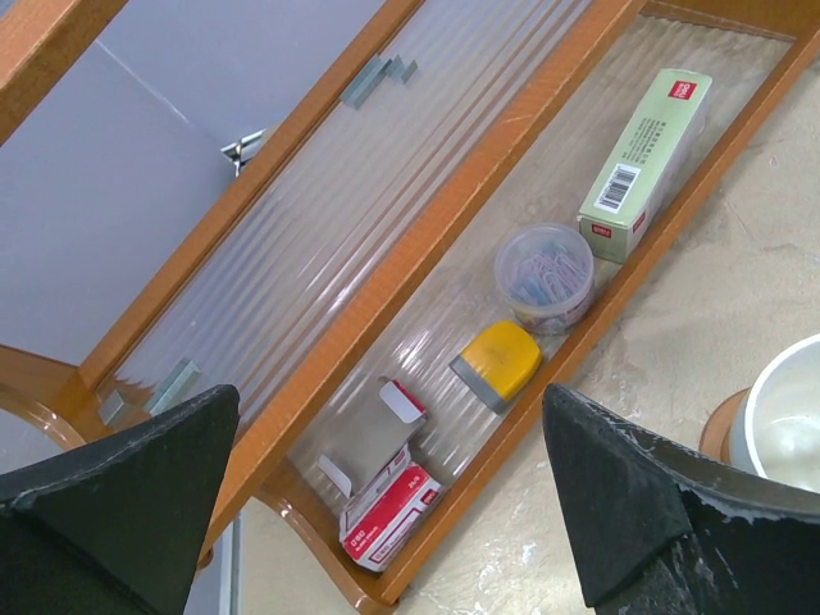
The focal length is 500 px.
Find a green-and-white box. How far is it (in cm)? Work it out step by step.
Location: (622, 204)
Edge pixels: (616, 145), (672, 177)
Size in pixels = sqrt((672 - 616)**2 + (177 - 145)**2) = 64 px
Physical size ~ 4.0 cm
Depth = focal length * physical size / size in pixels = 500 * 4.0 / 64 = 31.2 cm
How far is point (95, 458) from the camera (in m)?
0.089
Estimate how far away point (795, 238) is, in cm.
30.5
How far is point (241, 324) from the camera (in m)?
0.253
